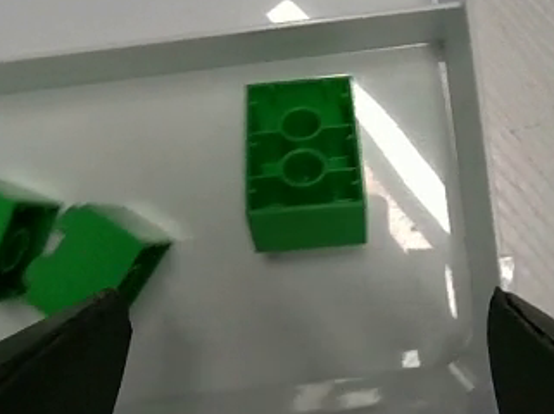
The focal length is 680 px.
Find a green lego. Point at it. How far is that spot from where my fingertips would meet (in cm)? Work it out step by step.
Where the fingertips would meet: pixel (306, 307), depth ≈ 14.9 cm
Green lego: pixel (306, 197), depth ≈ 18.3 cm
Ahead = object depth − fingertip depth = 18.3 − 14.9 = 3.4 cm
Right of the fingertips ≈ -0.2 cm
Down from the fingertips ≈ -2.6 cm
Total distance = √(ahead² + right² + down²) = √(3.4² + (-0.2)² + (-2.6)²) = 4.3 cm
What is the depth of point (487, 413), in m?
0.210
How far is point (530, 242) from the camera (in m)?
0.212
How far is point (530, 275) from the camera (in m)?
0.213
